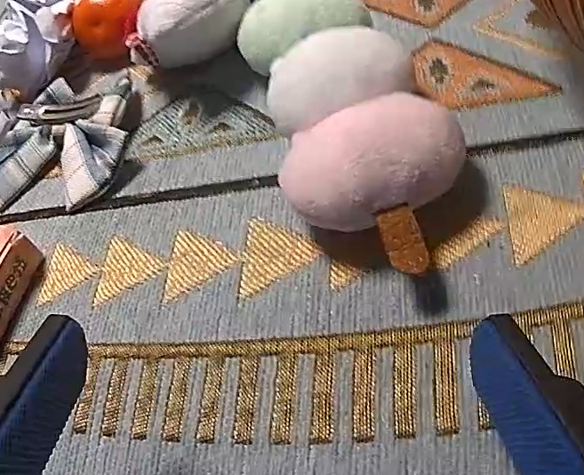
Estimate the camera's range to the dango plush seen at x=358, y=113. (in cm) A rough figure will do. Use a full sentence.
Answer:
Relative to the camera, the dango plush seen at x=358, y=113 sits at a depth of 15 cm.
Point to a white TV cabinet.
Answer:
This photo doesn't show any white TV cabinet.
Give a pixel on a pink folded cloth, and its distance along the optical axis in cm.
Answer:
The camera can't see the pink folded cloth from here.
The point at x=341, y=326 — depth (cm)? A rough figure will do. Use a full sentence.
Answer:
The point at x=341, y=326 sits 15 cm from the camera.
